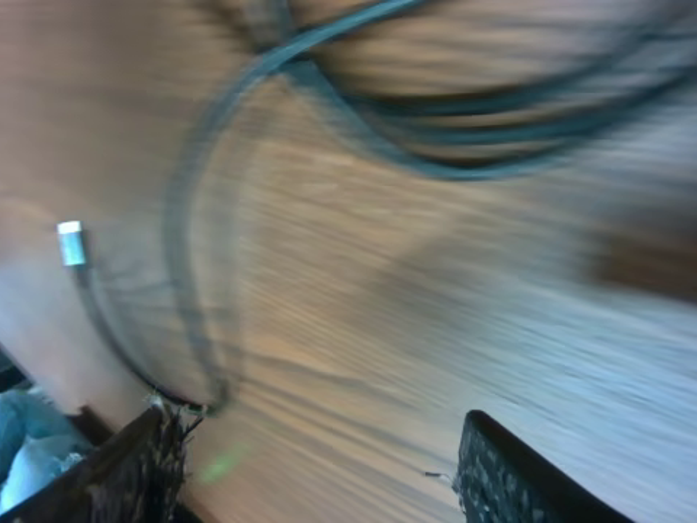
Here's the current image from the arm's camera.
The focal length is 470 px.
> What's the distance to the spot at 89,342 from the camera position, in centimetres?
35.2cm.
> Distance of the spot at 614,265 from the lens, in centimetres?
10.7cm.
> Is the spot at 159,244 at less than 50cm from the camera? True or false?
True.
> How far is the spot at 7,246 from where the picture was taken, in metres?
0.408m.
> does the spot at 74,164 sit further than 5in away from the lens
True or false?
True.
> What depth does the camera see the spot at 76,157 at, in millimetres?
260mm.
